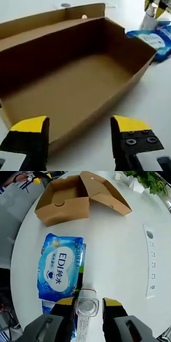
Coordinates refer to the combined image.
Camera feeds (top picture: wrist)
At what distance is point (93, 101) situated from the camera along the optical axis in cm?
28.2

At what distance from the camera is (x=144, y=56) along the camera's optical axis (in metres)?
0.299

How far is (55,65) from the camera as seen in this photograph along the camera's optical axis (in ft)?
1.038

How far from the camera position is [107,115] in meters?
0.274

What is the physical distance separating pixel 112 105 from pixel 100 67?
0.331 feet

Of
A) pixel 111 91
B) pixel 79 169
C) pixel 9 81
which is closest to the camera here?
pixel 79 169

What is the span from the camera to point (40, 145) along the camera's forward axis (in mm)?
79

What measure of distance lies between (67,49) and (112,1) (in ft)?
1.677

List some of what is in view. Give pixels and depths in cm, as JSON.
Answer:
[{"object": "box", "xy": [61, 72], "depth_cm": 30.9}]

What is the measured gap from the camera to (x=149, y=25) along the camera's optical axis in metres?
0.456

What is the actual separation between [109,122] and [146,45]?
172mm

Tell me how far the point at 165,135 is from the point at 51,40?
0.299m

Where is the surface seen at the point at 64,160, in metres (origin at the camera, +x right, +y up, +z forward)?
(-0.031, -0.119, 0.210)

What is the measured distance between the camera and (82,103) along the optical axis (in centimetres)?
27.5

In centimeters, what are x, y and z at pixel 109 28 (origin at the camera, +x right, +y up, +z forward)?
(5.8, 13.4, 32.8)

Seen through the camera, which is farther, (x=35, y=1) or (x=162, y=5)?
(x=35, y=1)

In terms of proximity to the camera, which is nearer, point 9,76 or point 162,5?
point 9,76

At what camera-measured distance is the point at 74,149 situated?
0.224 metres
